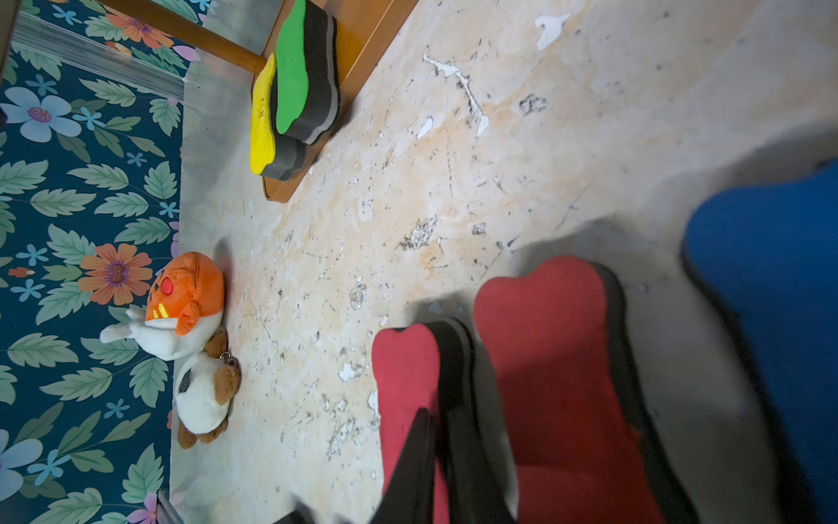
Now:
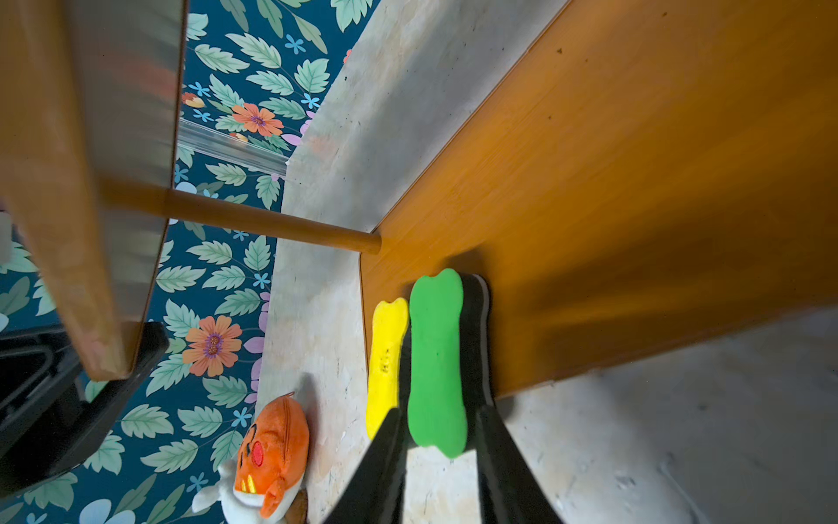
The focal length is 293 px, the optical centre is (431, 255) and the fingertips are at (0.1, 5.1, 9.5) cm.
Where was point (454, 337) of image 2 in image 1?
[297, 32]
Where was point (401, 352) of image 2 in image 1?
[271, 88]
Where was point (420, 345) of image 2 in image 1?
[279, 64]
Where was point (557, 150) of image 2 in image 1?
out of view
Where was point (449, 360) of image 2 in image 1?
[298, 51]
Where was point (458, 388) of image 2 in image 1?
[302, 62]
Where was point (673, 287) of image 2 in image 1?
out of view
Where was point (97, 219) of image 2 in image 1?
out of view
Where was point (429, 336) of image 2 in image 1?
[286, 54]
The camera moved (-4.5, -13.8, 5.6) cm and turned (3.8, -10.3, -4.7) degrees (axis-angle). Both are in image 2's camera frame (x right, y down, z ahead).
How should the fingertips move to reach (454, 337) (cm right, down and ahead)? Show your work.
In image 1: (297, 32)
Lens distortion: small, but non-square pixels can throw off triangulation
Depth by eye: about 12.5 cm
Right of the camera: about 1.0 cm
Down from the camera: about 3.3 cm
Offset = (right, down, depth) - fingertips = (1.0, 3.3, 12.5) - (0.1, 5.1, 9.5) = (0.9, -1.8, 3.0) cm
Would the fingertips close on that exact spot? no
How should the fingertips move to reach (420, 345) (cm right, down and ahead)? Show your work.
In image 1: (279, 64)
Lens distortion: small, but non-square pixels can throw off triangulation
Depth by eye: about 14.0 cm
Right of the camera: about -0.5 cm
Down from the camera: about 4.0 cm
Offset = (right, down, depth) - fingertips = (-0.5, 4.0, 14.0) - (0.1, 5.1, 9.5) = (-0.6, -1.1, 4.5) cm
Would the fingertips close on that exact spot? no
